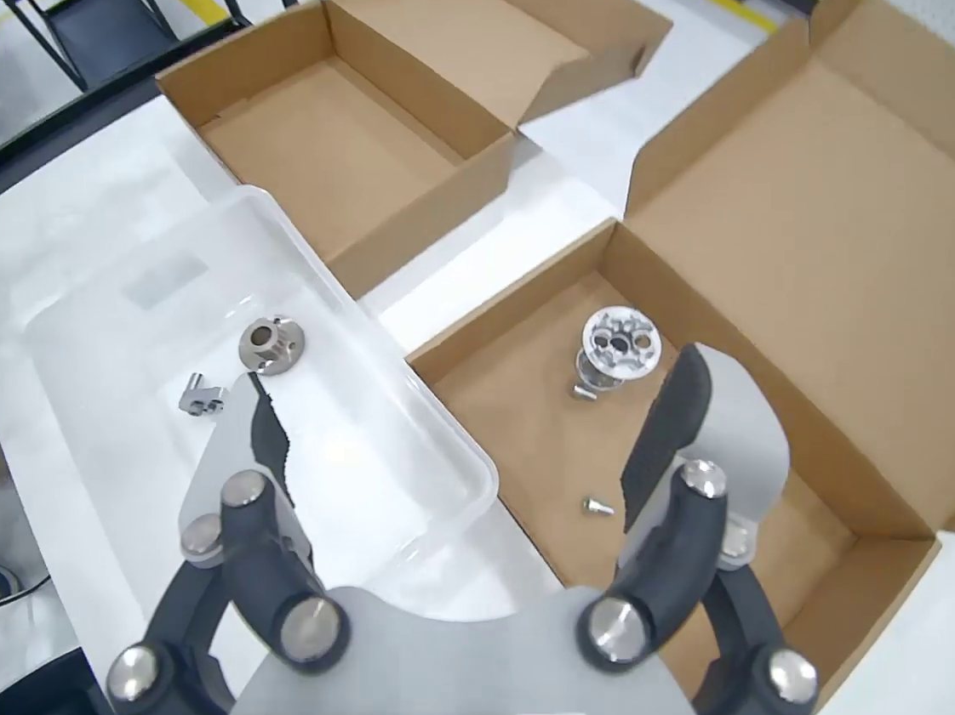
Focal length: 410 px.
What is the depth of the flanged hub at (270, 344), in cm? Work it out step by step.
True size ~ 4.9 cm
Opposite edges: (250, 324), (292, 366)
Size in the image = sqrt((292 - 250)**2 + (366 - 324)**2) = 59 px
Depth = focal length * true size / size in the image = 410 * 4.9 / 59 = 34.1 cm
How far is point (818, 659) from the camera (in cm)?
22.2
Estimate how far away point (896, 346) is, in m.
0.253
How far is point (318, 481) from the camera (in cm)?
31.5
